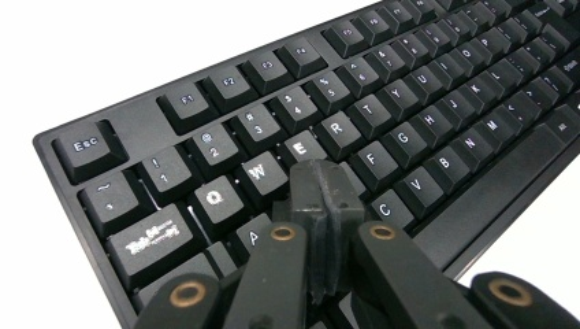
The direct distance between the keyboard at (411, 103) and pixel (562, 92) works out to 9.8 cm.
Along the camera's viewing axis, the keyboard at (411, 103) is 13.6 cm out.
Looking through the camera, pixel (527, 269) is about 13.5 cm away.
The z-distance from the camera to pixel (245, 36) is 16.6 cm.
Taking depth into account, pixel (402, 189) and pixel (443, 111) are 5.0 cm apart.
Depth comparison of pixel (562, 92) and pixel (456, 145): the farther is pixel (562, 92).
Compared with pixel (406, 248), pixel (443, 111) is farther from the lens by 7.7 cm.
The estimated depth of pixel (402, 189) from the camera is 11.9 cm.
